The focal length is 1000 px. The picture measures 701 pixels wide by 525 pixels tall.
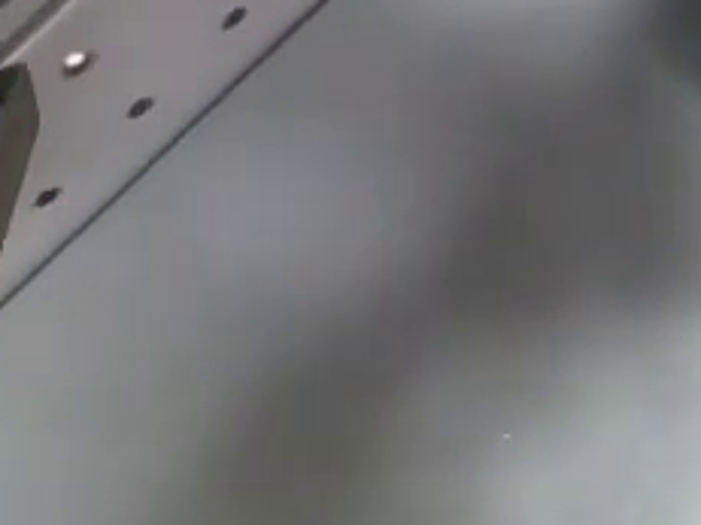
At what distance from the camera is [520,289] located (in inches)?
7.51

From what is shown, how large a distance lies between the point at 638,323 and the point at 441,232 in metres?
0.040

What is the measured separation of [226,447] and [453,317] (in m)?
0.051

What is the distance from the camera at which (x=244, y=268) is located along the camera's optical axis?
20.5cm

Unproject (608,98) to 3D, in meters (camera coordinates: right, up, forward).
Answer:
(0.050, 0.032, 0.193)

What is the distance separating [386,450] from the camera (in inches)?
7.52

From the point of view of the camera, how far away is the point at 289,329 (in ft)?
0.656

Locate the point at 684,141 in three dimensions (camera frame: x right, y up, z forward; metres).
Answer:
(0.063, 0.023, 0.188)

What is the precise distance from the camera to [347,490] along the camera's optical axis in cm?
19.2

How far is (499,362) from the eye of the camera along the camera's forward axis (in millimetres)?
189

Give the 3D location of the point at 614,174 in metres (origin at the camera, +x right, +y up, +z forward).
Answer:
(0.050, 0.017, 0.190)

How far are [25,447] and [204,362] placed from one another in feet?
0.138

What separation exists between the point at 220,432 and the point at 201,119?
66mm

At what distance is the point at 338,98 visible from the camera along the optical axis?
20.7 cm

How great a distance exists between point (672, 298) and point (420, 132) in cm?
5.8

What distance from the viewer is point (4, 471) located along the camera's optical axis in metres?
0.209

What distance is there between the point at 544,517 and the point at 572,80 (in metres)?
0.082

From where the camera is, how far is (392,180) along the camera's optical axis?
201 mm
